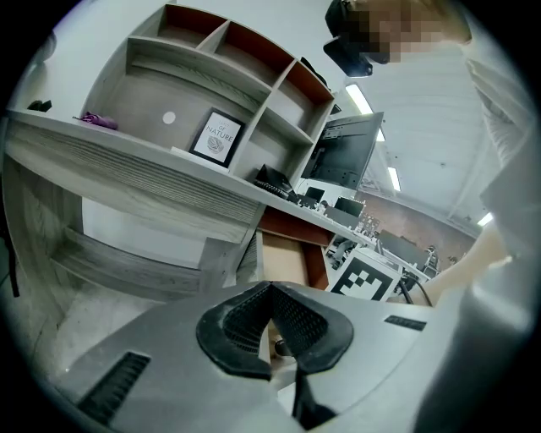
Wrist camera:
Query: Which is farther out, point 310,200 or point 328,196?
Result: Point 328,196, by depth.
Query: Where along the depth axis is point 195,139, counting from the camera?
Result: Depth: 38 centimeters.
Query: depth from camera for point 180,166
Result: 8 centimeters from the camera.
